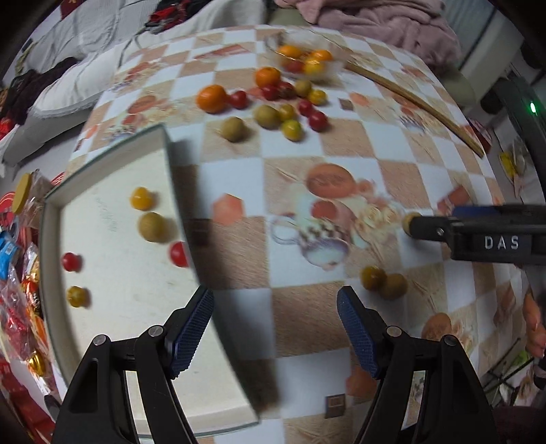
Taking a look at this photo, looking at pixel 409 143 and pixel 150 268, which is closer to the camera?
pixel 150 268

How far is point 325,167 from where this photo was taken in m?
0.207

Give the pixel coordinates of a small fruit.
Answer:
(407, 221)

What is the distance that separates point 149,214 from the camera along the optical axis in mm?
158

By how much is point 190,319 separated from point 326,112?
0.264 m

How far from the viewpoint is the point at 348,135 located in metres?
0.222

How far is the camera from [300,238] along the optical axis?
0.608ft

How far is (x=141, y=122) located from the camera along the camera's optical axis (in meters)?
0.222

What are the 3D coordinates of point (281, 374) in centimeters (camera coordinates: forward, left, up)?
(15.2, -0.6, -12.2)

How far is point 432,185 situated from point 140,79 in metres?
0.509

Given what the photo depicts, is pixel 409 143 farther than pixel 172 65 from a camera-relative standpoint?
No

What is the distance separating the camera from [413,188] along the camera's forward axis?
8.16 inches

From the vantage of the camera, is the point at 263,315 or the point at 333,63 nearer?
the point at 263,315

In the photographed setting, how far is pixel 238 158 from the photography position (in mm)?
206

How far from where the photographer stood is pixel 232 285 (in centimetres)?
17.2

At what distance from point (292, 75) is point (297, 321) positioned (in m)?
0.304

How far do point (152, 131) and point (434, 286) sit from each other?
0.349 metres

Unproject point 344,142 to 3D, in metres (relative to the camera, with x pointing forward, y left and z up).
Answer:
(0.218, -0.080, 0.105)
